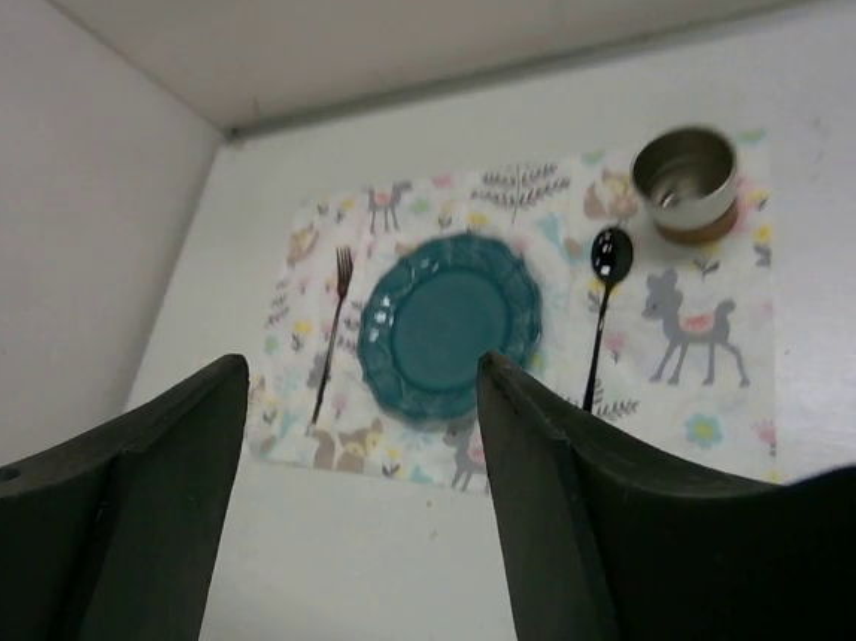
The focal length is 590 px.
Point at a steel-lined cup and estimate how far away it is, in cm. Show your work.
Location: (685, 172)
Edge pixels: (683, 128), (686, 243)
Size in the image = √((686 - 683)² + (243 - 128)²) = 115 px
Real size ≈ 9.5 cm
Depth = focal length · real size / size in the image = 590 · 9.5 / 115 = 48.7 cm
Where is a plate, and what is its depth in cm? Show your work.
Location: (460, 298)
Edge pixels: (374, 392), (520, 259)
Size in the image = √((520 - 374)² + (392 - 259)²) = 197 px
Real size ≈ 20.1 cm
Depth = focal length · real size / size in the image = 590 · 20.1 / 197 = 60.2 cm
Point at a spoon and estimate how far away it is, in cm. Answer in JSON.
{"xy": [612, 249], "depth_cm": 53.5}
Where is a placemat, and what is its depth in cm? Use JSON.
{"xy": [701, 406], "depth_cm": 46.0}
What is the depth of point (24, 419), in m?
0.788
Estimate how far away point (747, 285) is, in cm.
47.6
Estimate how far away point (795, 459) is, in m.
0.415
